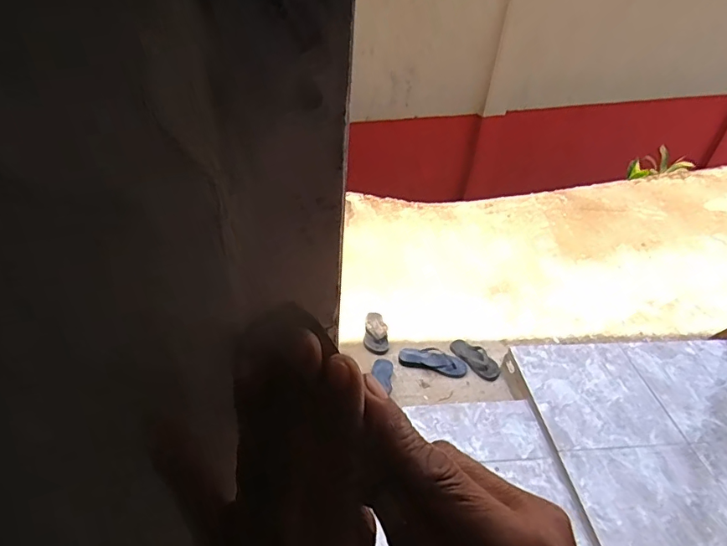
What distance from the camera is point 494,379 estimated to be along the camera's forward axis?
161.8 centimetres

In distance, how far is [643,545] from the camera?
3.699 feet

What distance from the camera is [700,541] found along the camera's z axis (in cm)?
115.3

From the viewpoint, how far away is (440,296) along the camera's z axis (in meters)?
2.125

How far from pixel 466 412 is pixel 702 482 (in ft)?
2.025

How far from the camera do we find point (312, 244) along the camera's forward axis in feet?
0.636

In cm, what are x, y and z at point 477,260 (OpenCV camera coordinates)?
(52.0, -5.5, 219.9)

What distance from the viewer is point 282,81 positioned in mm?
154

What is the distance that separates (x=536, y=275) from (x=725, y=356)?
723mm

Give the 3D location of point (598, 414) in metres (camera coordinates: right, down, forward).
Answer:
(0.686, 0.412, 1.413)

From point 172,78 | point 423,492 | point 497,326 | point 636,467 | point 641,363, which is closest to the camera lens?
point 172,78

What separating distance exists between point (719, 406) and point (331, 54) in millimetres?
1775

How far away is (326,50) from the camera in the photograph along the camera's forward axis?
14.9cm

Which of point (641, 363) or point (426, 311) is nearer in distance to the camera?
point (641, 363)

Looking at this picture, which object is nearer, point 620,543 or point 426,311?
point 620,543

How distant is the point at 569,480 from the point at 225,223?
134.2 centimetres

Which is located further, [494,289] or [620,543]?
[494,289]

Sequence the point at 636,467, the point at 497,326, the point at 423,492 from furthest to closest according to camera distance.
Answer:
the point at 497,326 → the point at 636,467 → the point at 423,492

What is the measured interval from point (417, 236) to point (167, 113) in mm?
2173

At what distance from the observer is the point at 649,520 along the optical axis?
117.6cm

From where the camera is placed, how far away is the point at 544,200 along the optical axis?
2.650m

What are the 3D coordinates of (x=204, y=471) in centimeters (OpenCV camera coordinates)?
(-7.6, 9.5, 23.2)

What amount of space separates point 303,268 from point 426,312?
6.399ft
